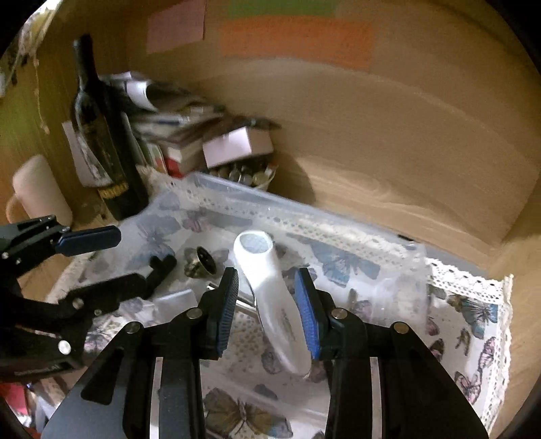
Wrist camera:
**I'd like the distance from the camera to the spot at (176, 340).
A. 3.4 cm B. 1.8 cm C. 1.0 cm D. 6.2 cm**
D. 6.2 cm

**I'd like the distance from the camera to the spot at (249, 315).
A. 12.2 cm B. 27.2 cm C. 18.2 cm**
C. 18.2 cm

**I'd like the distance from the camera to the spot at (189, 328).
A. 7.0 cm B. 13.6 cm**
A. 7.0 cm

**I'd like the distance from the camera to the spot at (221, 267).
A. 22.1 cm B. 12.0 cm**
A. 22.1 cm

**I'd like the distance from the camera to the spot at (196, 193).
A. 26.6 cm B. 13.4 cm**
A. 26.6 cm

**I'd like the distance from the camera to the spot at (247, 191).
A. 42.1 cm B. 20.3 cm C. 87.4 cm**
B. 20.3 cm

